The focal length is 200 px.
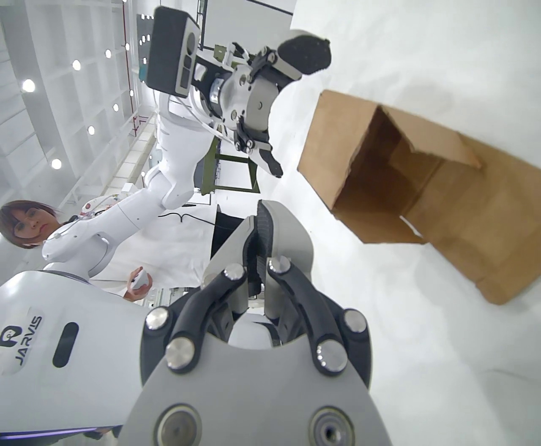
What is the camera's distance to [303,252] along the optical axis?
92mm

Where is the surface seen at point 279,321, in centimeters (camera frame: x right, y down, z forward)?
(0.5, 5.1, 8.8)

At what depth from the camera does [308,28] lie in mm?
370

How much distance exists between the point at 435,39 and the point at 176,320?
0.266 meters

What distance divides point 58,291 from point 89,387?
17.7cm

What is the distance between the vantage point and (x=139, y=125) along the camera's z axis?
18.992 ft

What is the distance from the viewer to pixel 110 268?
0.777 m

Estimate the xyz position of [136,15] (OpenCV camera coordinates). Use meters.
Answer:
(-3.215, -4.640, 4.468)

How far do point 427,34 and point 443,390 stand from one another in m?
0.299

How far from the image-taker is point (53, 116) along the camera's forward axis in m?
3.479

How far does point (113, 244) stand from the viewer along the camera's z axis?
51.0 cm

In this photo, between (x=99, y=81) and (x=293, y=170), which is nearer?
(x=293, y=170)

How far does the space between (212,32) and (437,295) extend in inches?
63.93

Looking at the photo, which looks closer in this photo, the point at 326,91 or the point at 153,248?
the point at 326,91

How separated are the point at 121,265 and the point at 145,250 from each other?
11.7cm

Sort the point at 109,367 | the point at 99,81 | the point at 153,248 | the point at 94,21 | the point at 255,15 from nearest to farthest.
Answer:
the point at 109,367
the point at 153,248
the point at 255,15
the point at 94,21
the point at 99,81

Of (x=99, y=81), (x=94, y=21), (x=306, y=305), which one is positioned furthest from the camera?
(x=99, y=81)

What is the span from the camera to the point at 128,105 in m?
5.581

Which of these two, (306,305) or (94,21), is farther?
(94,21)

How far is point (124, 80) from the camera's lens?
16.870ft

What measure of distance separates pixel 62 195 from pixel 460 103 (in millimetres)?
6015

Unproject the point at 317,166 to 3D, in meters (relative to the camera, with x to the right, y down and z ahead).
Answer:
(0.045, -0.039, 0.187)

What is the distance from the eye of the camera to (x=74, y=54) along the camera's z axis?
356.6cm
